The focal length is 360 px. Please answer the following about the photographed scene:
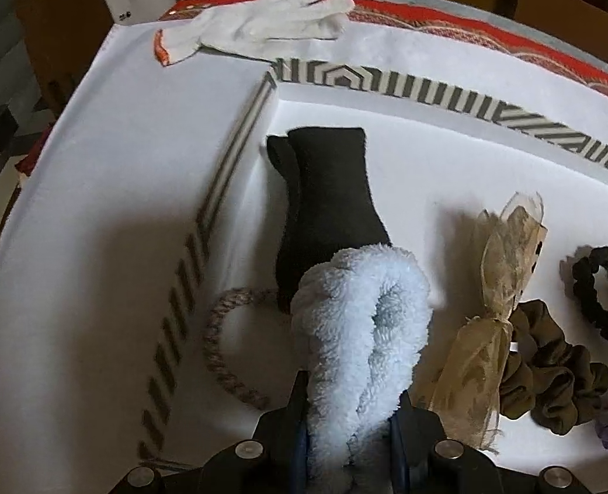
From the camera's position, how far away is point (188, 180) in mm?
206

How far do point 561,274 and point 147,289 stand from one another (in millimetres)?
233

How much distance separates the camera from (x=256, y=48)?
0.267m

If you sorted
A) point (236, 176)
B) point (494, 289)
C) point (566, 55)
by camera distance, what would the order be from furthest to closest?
point (566, 55) > point (236, 176) > point (494, 289)

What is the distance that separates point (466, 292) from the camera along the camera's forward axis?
168mm

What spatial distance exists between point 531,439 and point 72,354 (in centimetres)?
24.2

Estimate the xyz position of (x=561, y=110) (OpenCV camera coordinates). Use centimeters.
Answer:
(23.3, -13.9, 25.6)

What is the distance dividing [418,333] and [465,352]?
46 millimetres

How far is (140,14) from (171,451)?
736mm

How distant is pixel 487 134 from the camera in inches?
8.41

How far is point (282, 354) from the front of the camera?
0.503 ft

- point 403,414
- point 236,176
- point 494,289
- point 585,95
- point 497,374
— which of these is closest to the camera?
point 403,414

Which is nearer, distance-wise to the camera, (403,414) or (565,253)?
(403,414)

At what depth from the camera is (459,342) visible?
0.425ft

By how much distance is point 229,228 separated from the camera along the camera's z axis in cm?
18.1

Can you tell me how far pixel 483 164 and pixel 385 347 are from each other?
0.562ft

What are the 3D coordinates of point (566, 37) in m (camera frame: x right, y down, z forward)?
(0.572, -0.519, 0.560)

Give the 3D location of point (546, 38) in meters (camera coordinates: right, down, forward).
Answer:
(0.303, -0.293, 0.337)

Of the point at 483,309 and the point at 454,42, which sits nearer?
the point at 483,309

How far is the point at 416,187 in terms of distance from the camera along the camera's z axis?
0.652ft

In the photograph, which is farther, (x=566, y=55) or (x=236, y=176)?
(x=566, y=55)

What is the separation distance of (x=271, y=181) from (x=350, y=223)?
0.230 ft

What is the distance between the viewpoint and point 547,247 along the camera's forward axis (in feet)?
0.593
